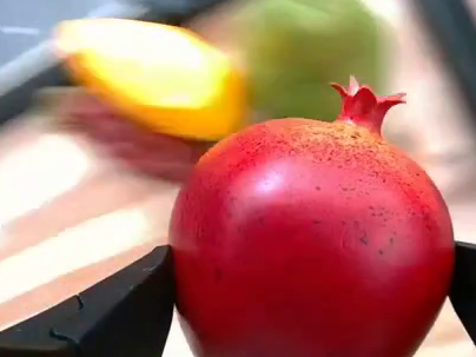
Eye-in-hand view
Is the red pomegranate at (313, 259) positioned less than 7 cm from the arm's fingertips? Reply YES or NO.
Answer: YES
